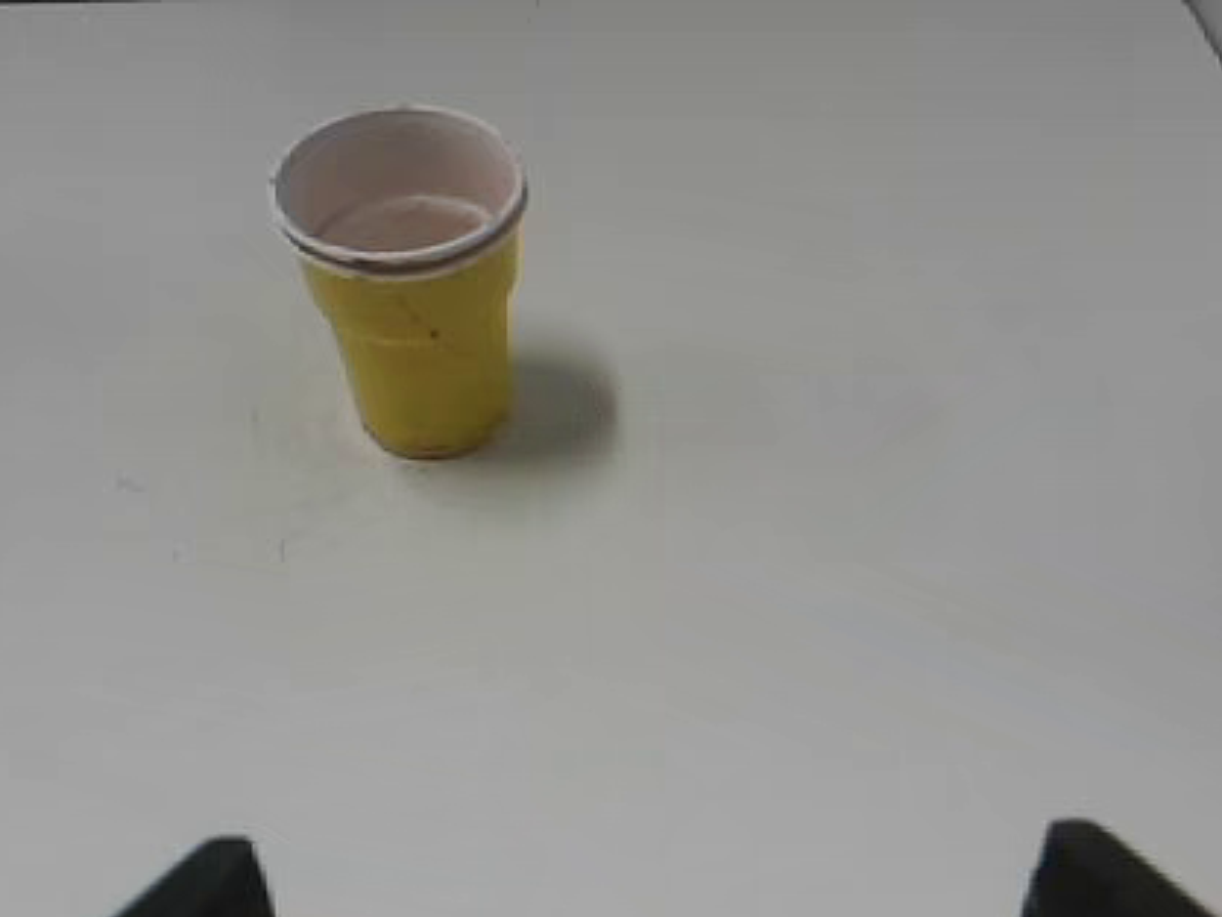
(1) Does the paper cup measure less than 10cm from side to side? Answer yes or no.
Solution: yes
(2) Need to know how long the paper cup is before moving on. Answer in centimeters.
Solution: I'd say 9.8cm.
